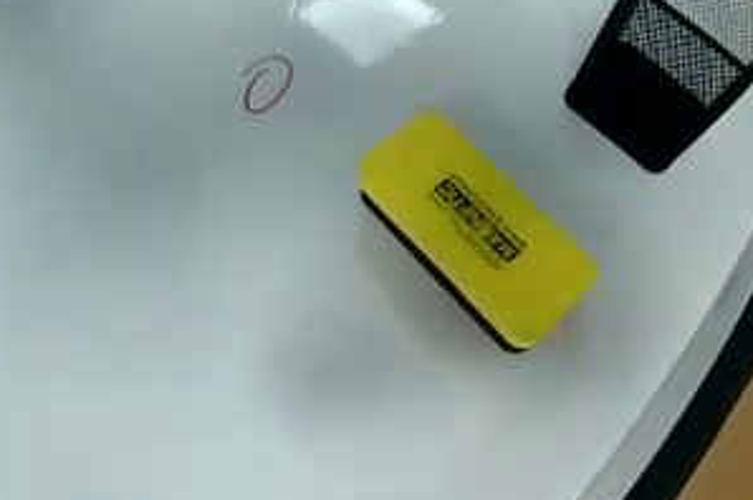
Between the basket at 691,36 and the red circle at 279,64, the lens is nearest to the basket.
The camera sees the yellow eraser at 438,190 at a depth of 226 mm.
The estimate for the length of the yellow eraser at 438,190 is 110 mm.
